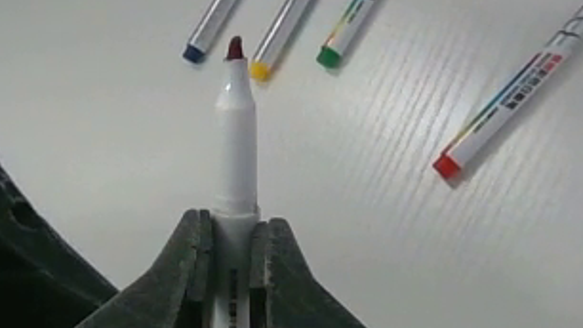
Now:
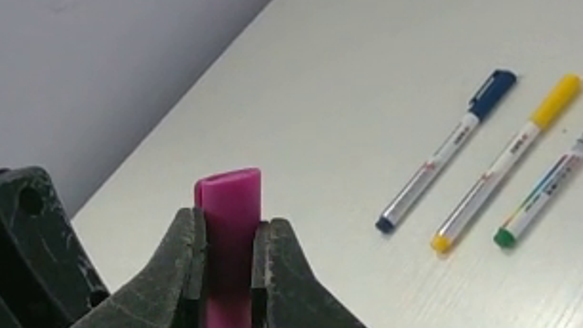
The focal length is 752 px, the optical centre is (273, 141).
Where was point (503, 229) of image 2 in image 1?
[326, 47]
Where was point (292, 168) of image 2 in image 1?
out of view
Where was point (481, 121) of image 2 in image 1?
out of view
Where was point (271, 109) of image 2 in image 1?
out of view
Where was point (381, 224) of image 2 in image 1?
[190, 53]
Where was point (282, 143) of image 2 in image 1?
out of view
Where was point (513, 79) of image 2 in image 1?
out of view
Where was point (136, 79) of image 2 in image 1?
out of view
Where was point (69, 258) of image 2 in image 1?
moved
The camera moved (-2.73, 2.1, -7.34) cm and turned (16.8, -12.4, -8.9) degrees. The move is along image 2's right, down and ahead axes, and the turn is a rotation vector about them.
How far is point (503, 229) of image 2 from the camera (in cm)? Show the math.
Match in image 1: (326, 47)
Lens distortion: small
Without the rotation = (326, 47) rotated by (-16.8, 12.4, 8.9) degrees = (494, 293)
Shift in y = 293 - 229 = 64 px
Pixels from centre = 293 - 141 = 152 px
Depth = (focal length * move down - pixels from centre * move ahead) / shift = (752 * 2.1 - 152 * (-7.34)) / 64 = (1579.2 - (-1115.68)) / 64 = 2694.88 / 64 = 42.1 cm
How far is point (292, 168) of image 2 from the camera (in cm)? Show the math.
Match in image 1: out of view, so can't triangulate
Depth ~ 58.8 cm
